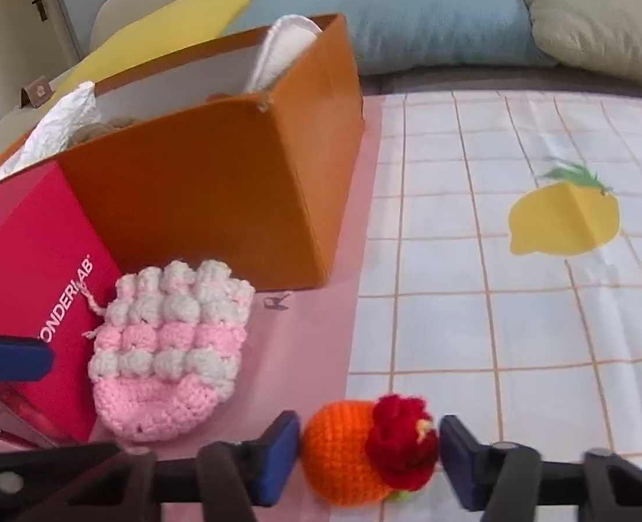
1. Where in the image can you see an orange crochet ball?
(360,462)
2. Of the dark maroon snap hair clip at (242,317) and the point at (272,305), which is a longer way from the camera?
There isn't a dark maroon snap hair clip in this view.
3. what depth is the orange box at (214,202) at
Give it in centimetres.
22 cm, roughly.
